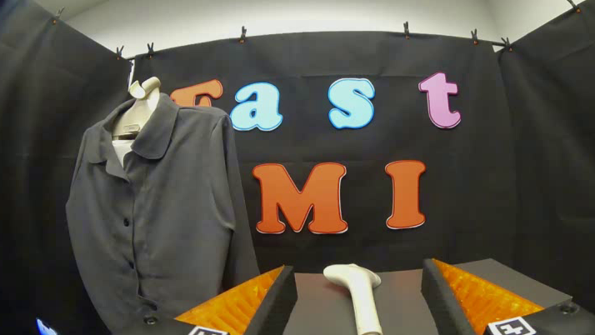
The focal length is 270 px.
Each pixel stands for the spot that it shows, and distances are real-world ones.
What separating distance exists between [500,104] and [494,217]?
630mm

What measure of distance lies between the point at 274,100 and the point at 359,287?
37.01 inches

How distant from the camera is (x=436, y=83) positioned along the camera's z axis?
1.08 meters

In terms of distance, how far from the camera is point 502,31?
156.0 centimetres

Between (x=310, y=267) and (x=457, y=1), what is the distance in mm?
2694

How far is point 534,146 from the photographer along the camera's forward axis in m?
0.88

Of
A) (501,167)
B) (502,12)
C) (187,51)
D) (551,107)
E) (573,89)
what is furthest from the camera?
(502,12)

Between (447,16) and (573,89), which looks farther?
(447,16)

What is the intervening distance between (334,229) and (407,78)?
0.82 meters

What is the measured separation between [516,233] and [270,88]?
4.535 feet

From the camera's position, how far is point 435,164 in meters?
1.04

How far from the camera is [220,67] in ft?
4.01

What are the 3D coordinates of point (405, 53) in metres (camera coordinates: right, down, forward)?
(0.493, -0.631, 1.129)

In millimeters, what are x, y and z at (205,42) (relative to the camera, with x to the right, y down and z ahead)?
(-542, -760, 1292)

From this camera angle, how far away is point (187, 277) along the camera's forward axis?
41.4 centimetres

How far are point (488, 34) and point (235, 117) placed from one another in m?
2.23

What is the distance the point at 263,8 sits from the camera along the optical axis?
73.43 inches

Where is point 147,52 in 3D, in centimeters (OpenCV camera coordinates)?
(-97.3, -76.9, 136.5)

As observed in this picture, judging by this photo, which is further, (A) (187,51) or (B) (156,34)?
(B) (156,34)

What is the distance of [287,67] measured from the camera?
117.4 centimetres

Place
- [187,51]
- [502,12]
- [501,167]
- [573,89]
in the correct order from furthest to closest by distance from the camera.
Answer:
1. [502,12]
2. [187,51]
3. [501,167]
4. [573,89]

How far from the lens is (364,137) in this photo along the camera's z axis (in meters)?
1.08

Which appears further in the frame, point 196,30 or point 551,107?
point 196,30
